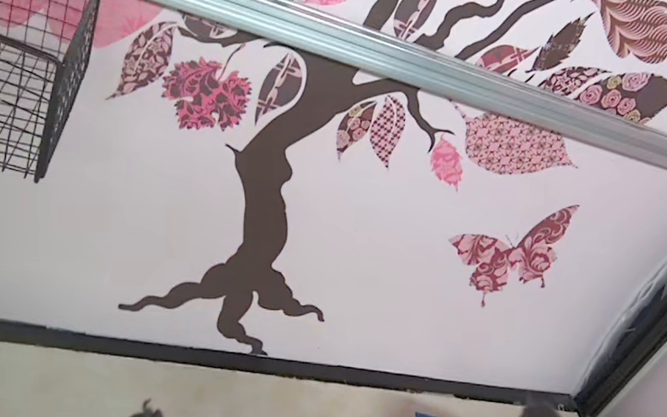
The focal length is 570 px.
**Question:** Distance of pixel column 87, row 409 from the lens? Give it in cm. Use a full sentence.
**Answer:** The distance between the lens and pixel column 87, row 409 is 61.5 cm.

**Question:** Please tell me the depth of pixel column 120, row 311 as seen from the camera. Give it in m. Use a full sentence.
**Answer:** Along the camera's viewing axis, pixel column 120, row 311 is 0.694 m out.

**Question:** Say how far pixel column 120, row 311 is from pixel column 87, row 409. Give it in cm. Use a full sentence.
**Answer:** In the real scene, pixel column 120, row 311 and pixel column 87, row 409 are separated by 11.2 cm, point to point.

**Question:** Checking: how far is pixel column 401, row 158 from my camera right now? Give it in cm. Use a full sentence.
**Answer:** From the viewpoint of this photo, pixel column 401, row 158 is 65.1 cm away.

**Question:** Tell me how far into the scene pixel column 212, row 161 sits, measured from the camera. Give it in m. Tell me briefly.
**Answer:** Pixel column 212, row 161 sits 0.602 m from the camera.

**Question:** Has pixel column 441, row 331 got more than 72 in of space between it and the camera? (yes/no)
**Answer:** no

